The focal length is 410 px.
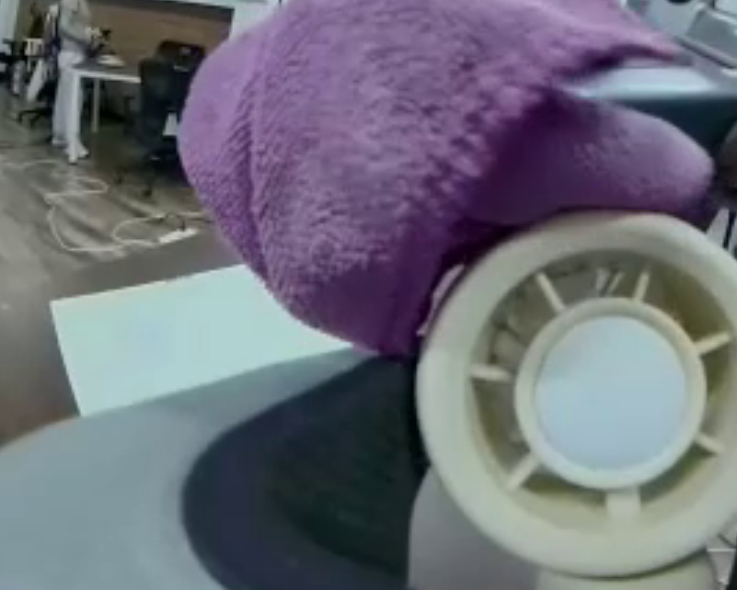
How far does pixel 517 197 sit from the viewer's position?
2.59 inches

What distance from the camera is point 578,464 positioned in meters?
0.070

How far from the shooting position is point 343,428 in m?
0.076

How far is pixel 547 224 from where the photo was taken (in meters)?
0.076

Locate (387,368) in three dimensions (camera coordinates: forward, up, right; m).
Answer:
(0.083, -0.013, 0.003)

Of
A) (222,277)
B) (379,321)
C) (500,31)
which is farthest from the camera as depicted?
(222,277)

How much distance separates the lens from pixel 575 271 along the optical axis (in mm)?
73

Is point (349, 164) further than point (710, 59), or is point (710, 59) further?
point (710, 59)

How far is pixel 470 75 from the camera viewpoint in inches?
2.30

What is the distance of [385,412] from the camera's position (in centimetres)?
8.4

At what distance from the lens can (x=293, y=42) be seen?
0.219 ft

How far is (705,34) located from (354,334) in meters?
0.160

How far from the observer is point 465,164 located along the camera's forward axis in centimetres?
6.3

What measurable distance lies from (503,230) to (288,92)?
42mm

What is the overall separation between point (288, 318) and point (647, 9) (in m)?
0.494

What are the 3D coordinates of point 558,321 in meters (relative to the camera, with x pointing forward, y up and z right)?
(0.070, -0.006, 0.031)

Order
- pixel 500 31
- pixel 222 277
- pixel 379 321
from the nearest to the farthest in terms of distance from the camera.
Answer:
1. pixel 500 31
2. pixel 379 321
3. pixel 222 277

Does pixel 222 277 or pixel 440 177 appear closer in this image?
pixel 440 177

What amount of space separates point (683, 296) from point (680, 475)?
1.36 inches

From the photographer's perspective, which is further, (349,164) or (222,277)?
(222,277)

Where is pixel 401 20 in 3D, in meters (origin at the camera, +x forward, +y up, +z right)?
(0.059, 0.042, 0.002)

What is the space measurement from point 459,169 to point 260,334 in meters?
0.473
